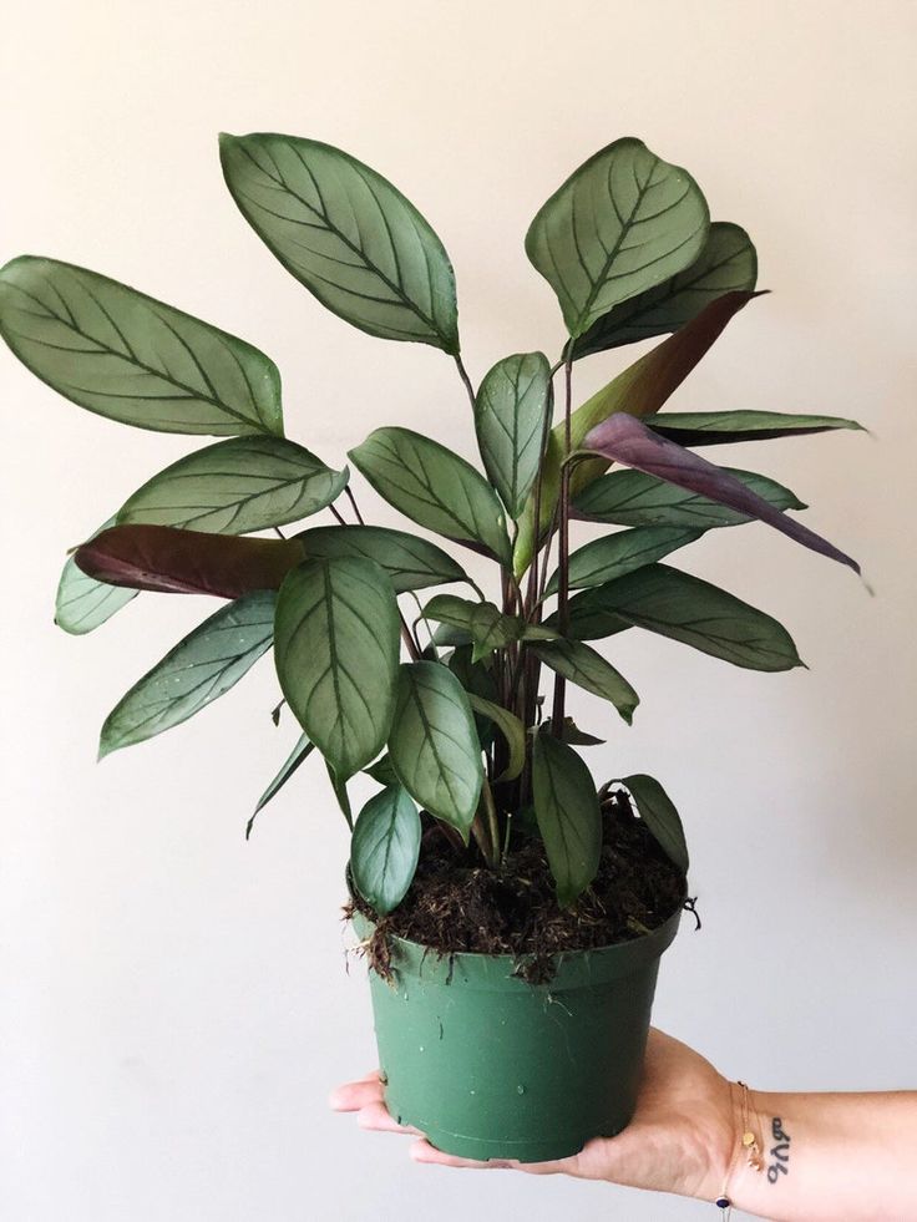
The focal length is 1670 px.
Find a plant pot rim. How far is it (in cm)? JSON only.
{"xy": [508, 964], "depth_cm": 69.7}
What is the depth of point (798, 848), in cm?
94.0
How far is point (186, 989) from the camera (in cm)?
95.0
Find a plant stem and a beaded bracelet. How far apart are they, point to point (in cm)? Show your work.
Plant stem: at (562, 554), depth: about 69.9 cm
Beaded bracelet: at (744, 1145), depth: about 82.0 cm
Difference in the image plane: about 30.2 cm
Depth difference = 82.0 - 69.9 = 12.1 cm
Total distance = sqrt(difference in the image plane^2 + depth difference^2) = sqrt(30.2^2 + 12.1^2) = 32.5 cm
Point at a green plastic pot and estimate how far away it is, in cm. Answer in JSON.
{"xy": [516, 1045], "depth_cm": 71.2}
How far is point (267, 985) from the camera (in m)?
0.952
